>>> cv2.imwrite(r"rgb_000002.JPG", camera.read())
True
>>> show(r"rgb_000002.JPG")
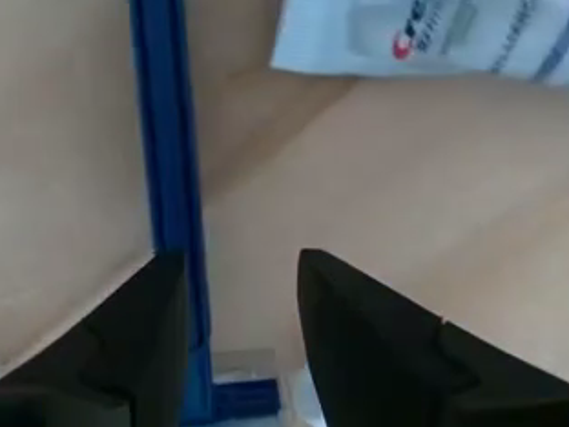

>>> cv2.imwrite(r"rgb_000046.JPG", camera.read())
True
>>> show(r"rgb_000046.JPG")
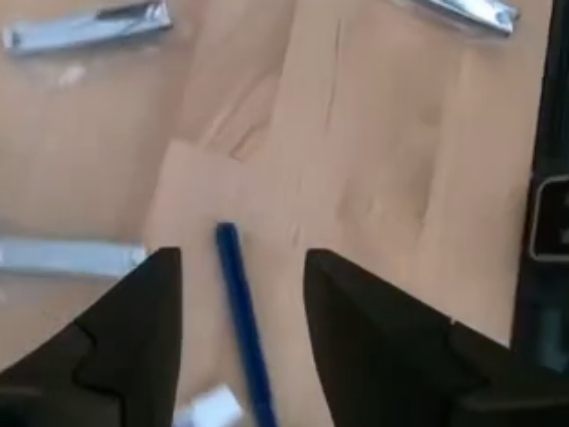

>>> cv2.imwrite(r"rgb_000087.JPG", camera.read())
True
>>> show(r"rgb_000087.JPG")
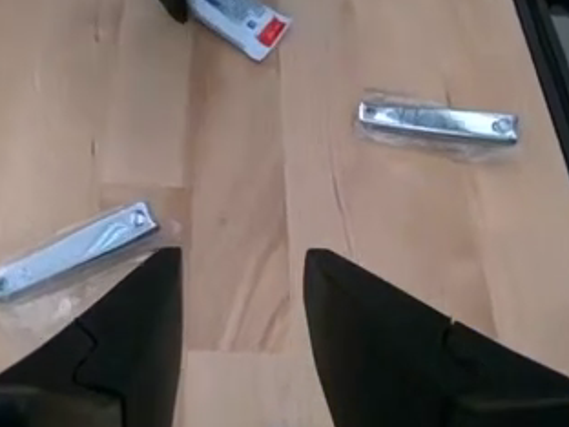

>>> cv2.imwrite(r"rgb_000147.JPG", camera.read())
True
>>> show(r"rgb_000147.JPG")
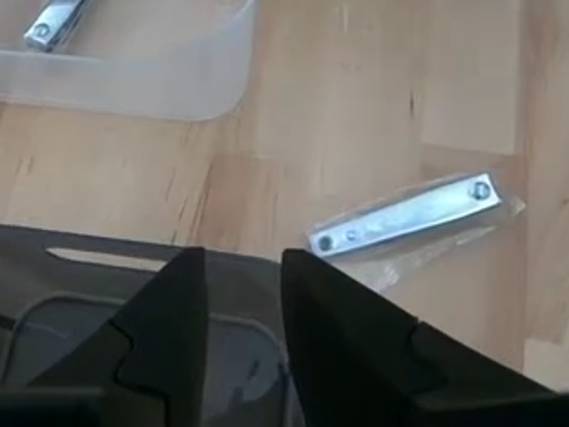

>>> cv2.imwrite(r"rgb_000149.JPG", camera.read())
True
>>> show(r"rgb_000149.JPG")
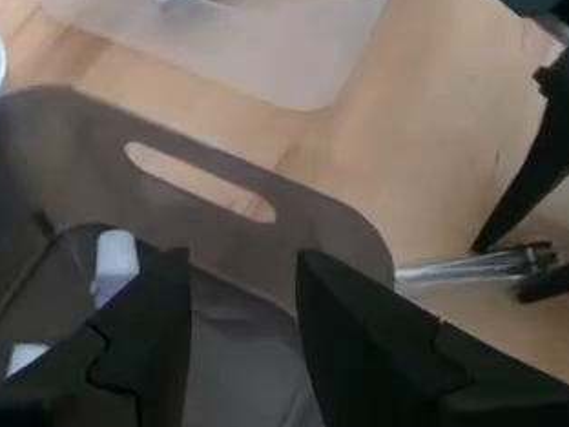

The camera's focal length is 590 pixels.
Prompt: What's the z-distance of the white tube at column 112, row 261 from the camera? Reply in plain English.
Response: It's 22.5 cm away.

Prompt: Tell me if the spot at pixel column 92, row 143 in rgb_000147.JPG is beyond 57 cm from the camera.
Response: No.

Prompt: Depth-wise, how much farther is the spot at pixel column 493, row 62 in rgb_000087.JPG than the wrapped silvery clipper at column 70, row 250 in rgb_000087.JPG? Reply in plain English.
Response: The spot at pixel column 493, row 62 in rgb_000087.JPG is 10.7 cm farther back.

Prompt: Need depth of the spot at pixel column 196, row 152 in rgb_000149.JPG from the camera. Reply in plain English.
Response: Around 18.8 cm.

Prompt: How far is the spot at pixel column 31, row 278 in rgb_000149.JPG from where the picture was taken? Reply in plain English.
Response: I'd estimate 23.6 cm.

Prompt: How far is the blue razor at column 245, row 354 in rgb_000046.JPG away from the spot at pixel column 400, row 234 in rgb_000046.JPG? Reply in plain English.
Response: ~10.2 cm

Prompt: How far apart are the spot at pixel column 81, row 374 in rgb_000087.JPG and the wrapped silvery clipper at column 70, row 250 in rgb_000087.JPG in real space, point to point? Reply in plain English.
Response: Best guess: 20.9 cm.

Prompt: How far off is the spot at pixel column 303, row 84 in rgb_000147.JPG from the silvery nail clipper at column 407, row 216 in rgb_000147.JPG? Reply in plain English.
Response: Looks like 8.1 cm.

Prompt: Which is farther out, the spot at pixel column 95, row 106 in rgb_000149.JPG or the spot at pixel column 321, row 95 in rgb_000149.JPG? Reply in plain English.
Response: The farther one is the spot at pixel column 321, row 95 in rgb_000149.JPG.

